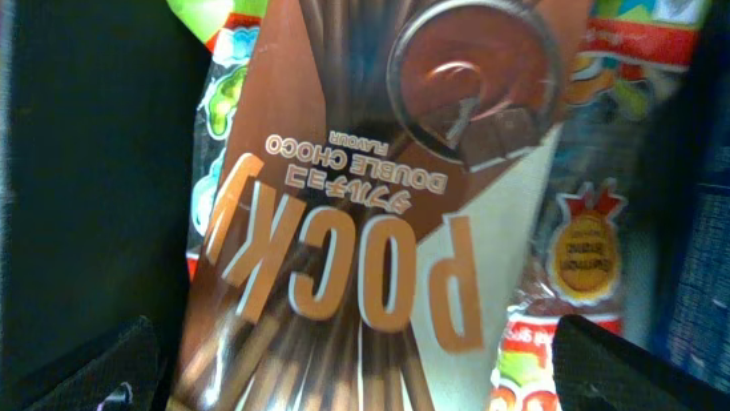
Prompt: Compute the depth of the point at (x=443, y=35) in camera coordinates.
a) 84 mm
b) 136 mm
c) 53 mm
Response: a) 84 mm

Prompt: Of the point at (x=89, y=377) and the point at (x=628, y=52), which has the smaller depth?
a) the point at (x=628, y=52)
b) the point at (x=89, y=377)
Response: b) the point at (x=89, y=377)

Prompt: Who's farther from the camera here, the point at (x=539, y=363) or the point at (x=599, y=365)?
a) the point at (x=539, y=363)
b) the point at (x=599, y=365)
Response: a) the point at (x=539, y=363)

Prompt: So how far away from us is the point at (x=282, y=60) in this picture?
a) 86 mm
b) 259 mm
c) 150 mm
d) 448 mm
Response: a) 86 mm

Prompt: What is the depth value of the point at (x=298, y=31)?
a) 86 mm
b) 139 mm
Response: a) 86 mm

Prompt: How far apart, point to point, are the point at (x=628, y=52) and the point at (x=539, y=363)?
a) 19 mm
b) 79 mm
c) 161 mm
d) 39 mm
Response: b) 79 mm

